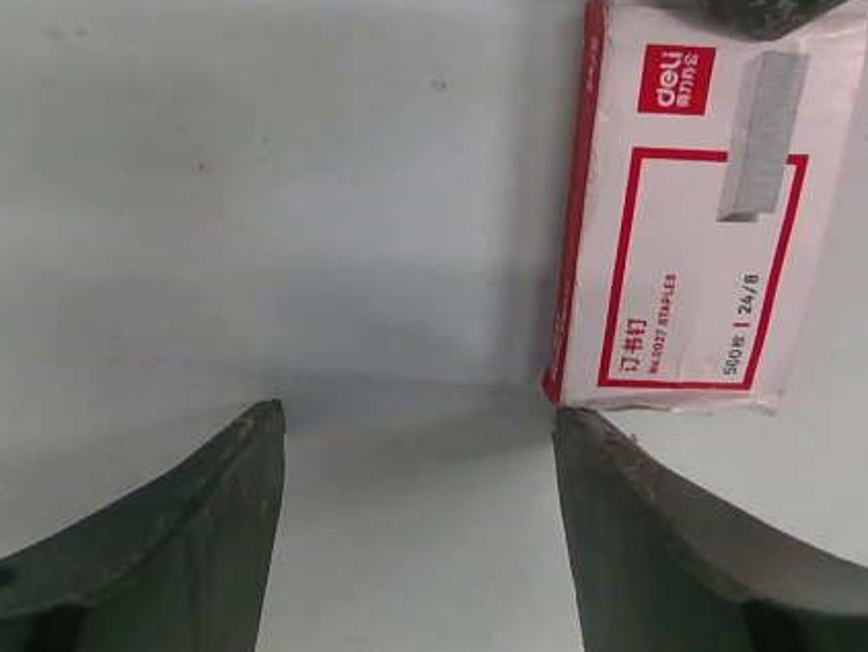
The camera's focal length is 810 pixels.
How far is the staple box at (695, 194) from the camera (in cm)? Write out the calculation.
Physical span ≈ 4.0 cm
Endpoints: (570, 179), (829, 211)
Apparent span = √((829 − 570)² + (211 − 179)²) = 261 px
Distance from the camera = focal length × physical span ÷ apparent span = 810 × 4.0 ÷ 261 = 12.4 cm
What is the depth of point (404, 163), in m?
0.130
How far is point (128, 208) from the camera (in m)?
0.134
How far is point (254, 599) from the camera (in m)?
0.128
